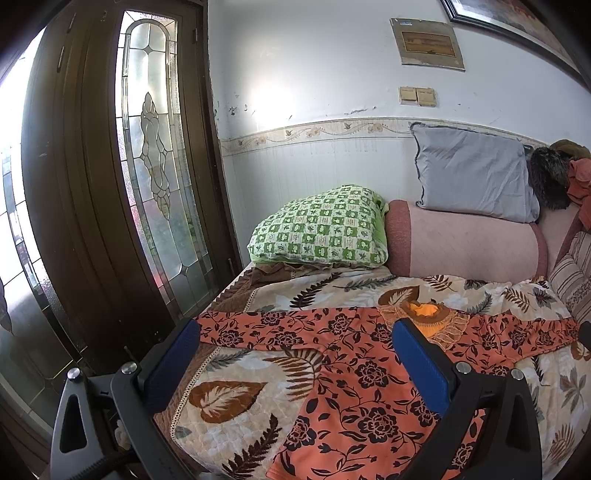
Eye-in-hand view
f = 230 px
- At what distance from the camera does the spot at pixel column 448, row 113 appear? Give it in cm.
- 68.3 cm
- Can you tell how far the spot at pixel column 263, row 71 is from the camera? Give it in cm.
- 89.6 cm
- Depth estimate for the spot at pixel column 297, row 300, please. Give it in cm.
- 67.8 cm
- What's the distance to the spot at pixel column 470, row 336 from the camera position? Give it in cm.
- 42.5 cm
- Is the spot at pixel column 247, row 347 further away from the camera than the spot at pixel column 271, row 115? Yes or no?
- no
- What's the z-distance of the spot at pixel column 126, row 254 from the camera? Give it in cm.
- 68.7 cm
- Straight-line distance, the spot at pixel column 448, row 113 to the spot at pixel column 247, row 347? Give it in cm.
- 117.5 cm
